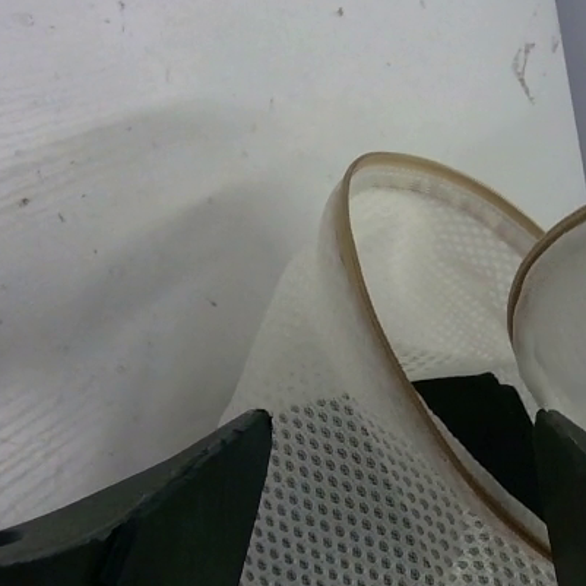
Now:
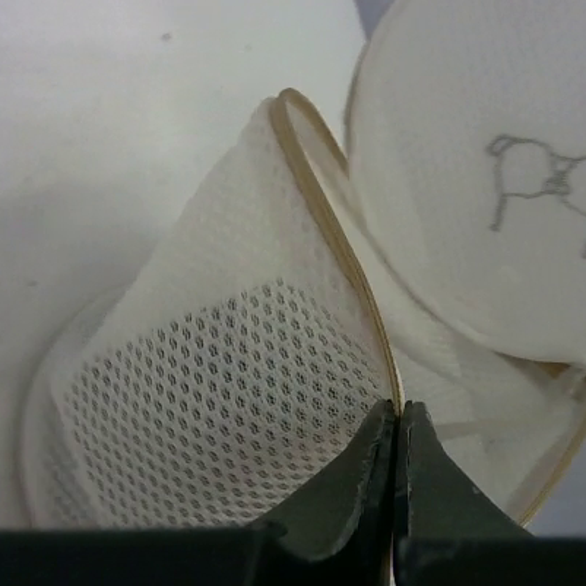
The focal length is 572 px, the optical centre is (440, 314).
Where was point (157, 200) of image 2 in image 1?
[314, 208]
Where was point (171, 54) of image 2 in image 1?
[332, 42]
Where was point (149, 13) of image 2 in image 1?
[312, 1]
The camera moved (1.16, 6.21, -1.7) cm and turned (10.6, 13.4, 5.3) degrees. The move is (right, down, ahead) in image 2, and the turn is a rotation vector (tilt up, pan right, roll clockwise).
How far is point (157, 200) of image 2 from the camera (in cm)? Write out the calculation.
Same point in image 1: (314, 208)
Lens distortion: small
Without the rotation = (314, 208) rotated by (-10.6, -13.4, -5.3) degrees = (161, 330)
Shift in y = 330 - 200 = 130 px
Pixels from centre = 330 - 314 = 16 px
Depth = (focal length × move down - pixels from centre × move ahead) / shift = (572 × 6.21 - 16 × (-1.7)) / 130 = (3552.12 - (-27.2)) / 130 = 3579.32 / 130 = 27.5 cm
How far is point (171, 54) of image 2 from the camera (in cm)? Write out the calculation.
Same point in image 1: (332, 42)
Lens distortion: small
Without the rotation = (332, 42) rotated by (-10.6, -13.4, -5.3) degrees = (176, 164)
Shift in y = 164 - 54 = 110 px
Pixels from centre = 164 - 314 = -150 px
Depth = (focal length × move down - pixels from centre × move ahead) / shift = (572 × 6.21 - (-150) × (-1.7)) / 110 = (3552.12 - 255) / 110 = 3297.12 / 110 = 30.0 cm
